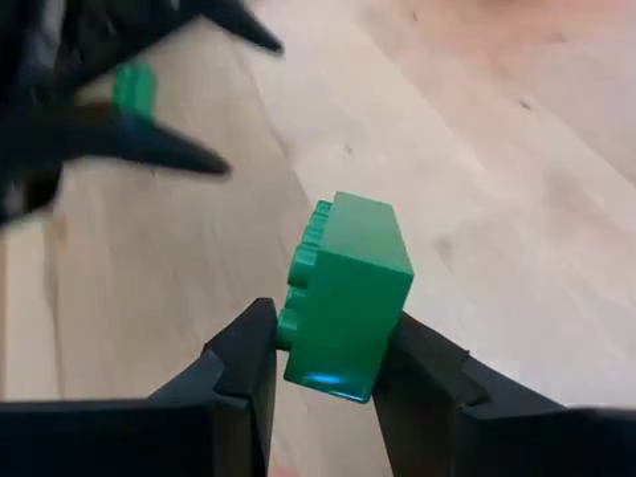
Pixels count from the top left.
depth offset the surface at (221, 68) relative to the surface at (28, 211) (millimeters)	174
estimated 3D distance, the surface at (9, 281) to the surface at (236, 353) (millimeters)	332
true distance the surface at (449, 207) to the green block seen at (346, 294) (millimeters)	165
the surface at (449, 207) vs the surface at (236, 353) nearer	surface at (236, 353)
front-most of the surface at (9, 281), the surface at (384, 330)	surface at (384, 330)
